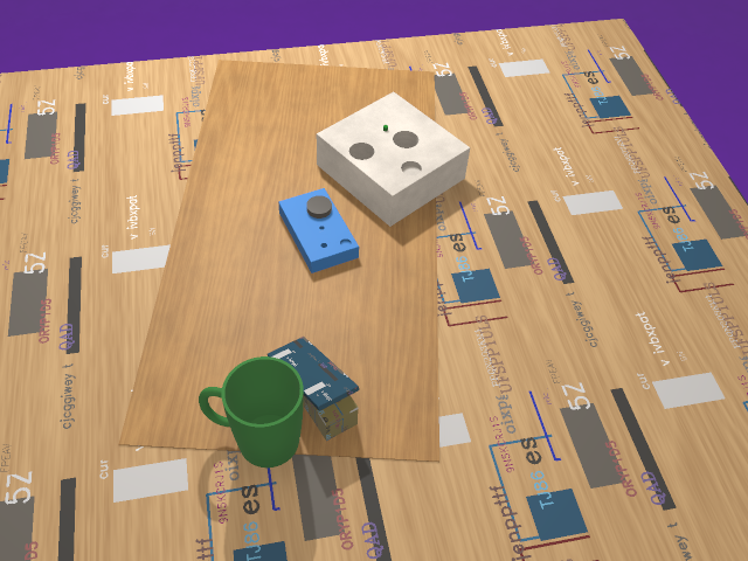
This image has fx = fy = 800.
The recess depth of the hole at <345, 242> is 0.4 cm.
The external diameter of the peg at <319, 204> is 3.4 cm.
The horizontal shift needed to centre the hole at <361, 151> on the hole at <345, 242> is 13.7 cm.
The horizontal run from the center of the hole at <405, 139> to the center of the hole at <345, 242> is 18.1 cm.
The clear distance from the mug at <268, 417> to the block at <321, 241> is 20.5 cm.
